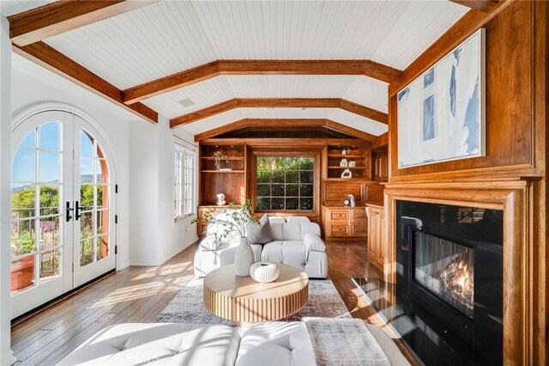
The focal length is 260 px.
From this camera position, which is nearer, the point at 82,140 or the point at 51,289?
the point at 51,289

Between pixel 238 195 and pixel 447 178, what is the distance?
17.0 feet

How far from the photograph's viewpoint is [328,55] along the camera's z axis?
3090 millimetres

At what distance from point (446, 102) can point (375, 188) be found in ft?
15.3

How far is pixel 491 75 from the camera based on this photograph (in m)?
1.77

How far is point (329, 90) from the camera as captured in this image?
433cm

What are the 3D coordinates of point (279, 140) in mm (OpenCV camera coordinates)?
(119, -1069, 6453)

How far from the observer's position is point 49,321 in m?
2.47

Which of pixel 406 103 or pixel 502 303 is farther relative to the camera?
pixel 406 103

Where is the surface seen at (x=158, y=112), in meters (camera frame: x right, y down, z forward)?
(-1.98, -1.19, 4.37)

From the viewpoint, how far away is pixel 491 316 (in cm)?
172

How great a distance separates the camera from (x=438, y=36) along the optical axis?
2.39m

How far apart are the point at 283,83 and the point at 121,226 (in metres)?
3.44

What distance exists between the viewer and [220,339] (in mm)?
1498

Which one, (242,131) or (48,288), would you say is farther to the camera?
(242,131)

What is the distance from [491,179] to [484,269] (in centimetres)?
64

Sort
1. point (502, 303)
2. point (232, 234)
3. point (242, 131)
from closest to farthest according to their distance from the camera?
point (502, 303) → point (232, 234) → point (242, 131)

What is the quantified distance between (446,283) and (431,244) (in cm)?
39

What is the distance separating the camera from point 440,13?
217 centimetres

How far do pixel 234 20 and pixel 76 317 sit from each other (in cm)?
331

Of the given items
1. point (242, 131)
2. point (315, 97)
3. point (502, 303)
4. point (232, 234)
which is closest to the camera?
point (502, 303)

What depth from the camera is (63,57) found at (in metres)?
2.48

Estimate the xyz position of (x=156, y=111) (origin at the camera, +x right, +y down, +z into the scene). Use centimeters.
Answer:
(-198, -120, 431)
